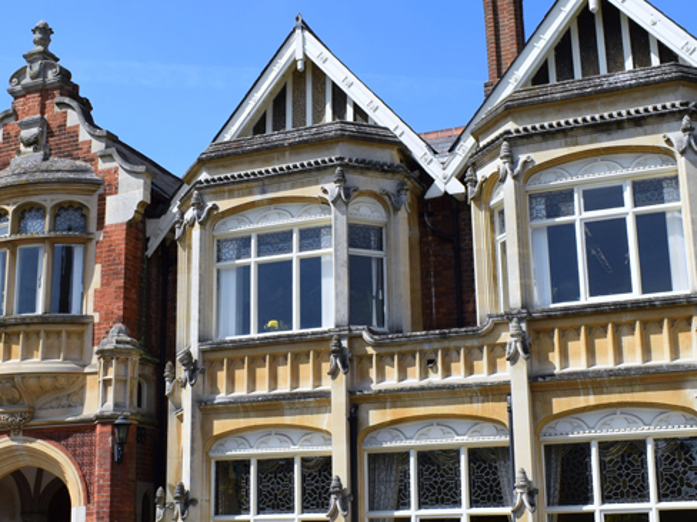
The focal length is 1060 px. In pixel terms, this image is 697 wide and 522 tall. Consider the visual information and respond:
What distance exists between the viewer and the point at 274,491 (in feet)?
52.4

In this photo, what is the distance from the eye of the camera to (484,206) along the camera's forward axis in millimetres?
16161

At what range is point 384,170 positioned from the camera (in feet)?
54.9

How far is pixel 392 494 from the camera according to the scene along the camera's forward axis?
50.0ft

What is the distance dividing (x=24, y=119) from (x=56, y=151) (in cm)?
100

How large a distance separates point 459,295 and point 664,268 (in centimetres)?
337

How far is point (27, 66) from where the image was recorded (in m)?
19.8

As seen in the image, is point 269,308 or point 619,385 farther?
point 269,308

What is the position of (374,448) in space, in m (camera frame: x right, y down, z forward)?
(0.38, 2.72, 15.39)

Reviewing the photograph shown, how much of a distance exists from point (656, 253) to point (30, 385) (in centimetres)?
1014

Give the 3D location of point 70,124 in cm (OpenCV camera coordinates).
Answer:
(-507, -249, 1914)

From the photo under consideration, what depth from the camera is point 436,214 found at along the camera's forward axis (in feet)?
56.9

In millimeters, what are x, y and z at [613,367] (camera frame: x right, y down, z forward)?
(3478, 1404, 14227)

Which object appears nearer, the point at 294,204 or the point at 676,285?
the point at 676,285

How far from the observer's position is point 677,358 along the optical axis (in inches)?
549

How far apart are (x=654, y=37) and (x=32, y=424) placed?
1162cm

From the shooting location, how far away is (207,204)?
17.3 metres

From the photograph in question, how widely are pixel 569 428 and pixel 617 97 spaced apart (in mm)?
4694

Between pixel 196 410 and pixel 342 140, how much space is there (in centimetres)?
480

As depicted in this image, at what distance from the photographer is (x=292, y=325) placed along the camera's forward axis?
645 inches

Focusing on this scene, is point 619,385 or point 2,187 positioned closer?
point 619,385
